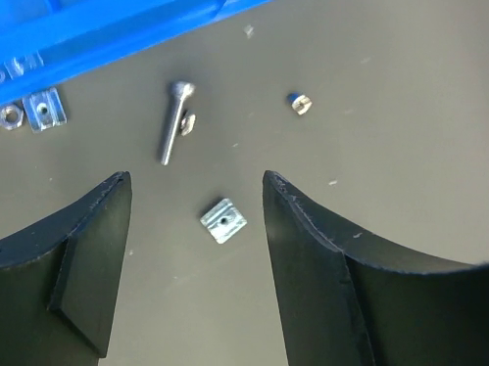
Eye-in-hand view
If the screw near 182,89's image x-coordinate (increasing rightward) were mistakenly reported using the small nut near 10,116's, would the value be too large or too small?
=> too small
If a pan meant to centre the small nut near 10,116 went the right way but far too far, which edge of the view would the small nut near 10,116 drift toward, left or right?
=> right
